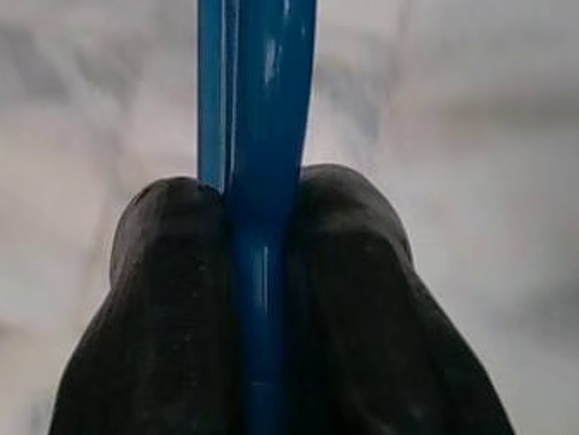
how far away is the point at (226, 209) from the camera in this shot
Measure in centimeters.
7.9 centimeters
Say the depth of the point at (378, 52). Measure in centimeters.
80.7 centimeters
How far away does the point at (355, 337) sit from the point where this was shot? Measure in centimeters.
6.4 centimeters
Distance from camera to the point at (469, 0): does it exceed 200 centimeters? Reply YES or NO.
NO
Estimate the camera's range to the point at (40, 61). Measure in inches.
31.3 inches
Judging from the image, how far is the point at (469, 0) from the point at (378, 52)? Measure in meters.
0.129 meters
